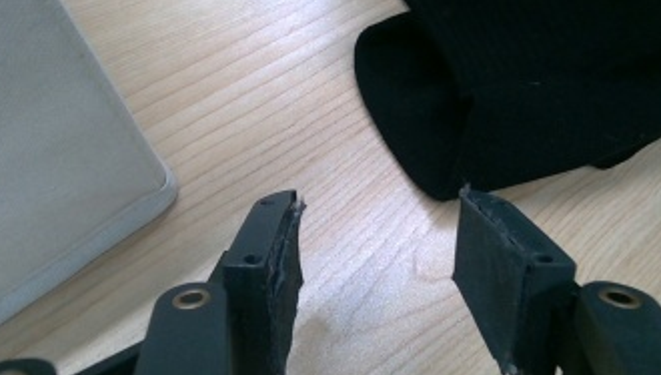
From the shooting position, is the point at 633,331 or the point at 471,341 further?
the point at 471,341

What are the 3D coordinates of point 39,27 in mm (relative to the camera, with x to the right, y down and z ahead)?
(-59, -33, 89)

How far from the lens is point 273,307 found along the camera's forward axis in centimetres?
7.6

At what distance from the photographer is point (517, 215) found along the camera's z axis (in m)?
0.086

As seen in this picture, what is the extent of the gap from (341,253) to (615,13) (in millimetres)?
166

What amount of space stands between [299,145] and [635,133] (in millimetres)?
128

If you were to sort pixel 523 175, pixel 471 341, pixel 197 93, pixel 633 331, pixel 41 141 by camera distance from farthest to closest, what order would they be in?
pixel 197 93 → pixel 523 175 → pixel 471 341 → pixel 41 141 → pixel 633 331

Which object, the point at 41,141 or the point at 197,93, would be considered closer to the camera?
the point at 41,141

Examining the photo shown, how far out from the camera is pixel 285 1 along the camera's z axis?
214mm

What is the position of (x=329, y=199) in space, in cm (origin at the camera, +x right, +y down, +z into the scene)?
(0.0, 0.4, 15.4)

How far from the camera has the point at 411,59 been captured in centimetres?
18.8

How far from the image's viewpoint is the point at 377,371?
0.403 ft

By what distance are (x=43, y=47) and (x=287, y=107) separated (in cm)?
9.6

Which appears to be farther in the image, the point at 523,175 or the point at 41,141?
the point at 523,175

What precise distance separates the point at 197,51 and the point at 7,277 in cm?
11.8

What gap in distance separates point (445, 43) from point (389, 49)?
2.4cm

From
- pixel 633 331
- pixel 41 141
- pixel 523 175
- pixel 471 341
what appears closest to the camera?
pixel 633 331

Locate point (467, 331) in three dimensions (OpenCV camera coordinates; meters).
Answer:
(0.041, 0.043, 0.128)

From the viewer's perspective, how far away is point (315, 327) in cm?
13.0

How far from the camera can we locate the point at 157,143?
0.168 metres

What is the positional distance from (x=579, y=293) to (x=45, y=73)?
11.4 cm

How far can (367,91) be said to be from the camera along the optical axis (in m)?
0.179

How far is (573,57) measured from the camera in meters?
0.184
